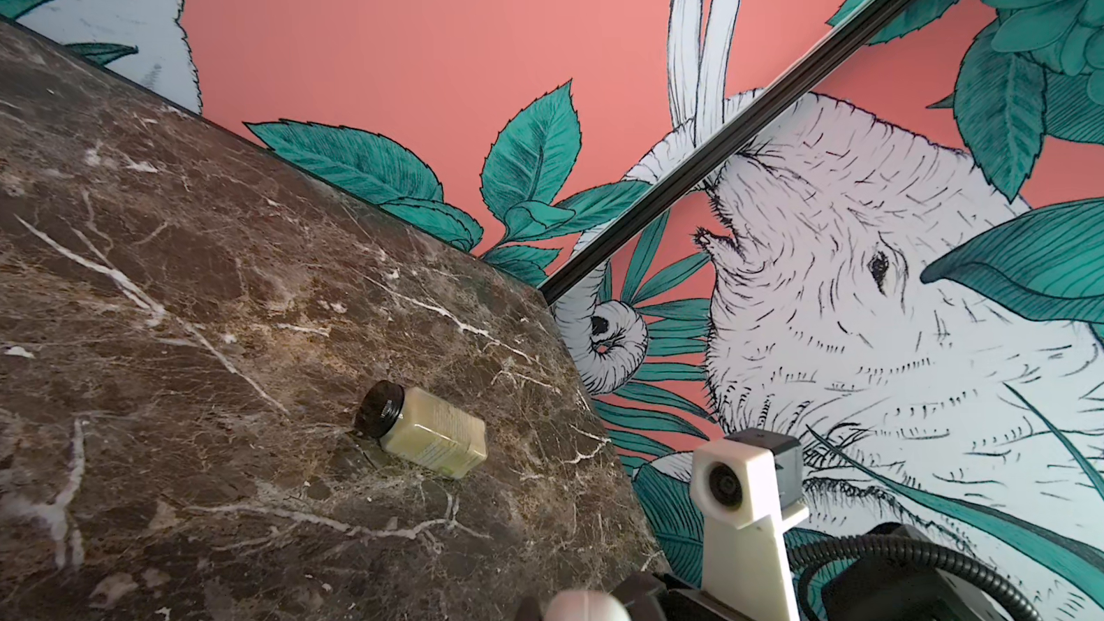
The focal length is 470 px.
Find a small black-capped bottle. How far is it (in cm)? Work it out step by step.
Position in the image: (424, 432)
Edges: (362, 399), (482, 461)
Span in the image = sqrt((482 - 362)**2 + (461 - 399)**2) = 135 px
Real span ~ 10.9 cm
Distance from the camera = focal length * real span / span in the image = 470 * 10.9 / 135 = 37.9 cm
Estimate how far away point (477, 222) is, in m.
0.731
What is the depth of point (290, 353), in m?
0.363
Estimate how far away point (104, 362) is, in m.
0.261
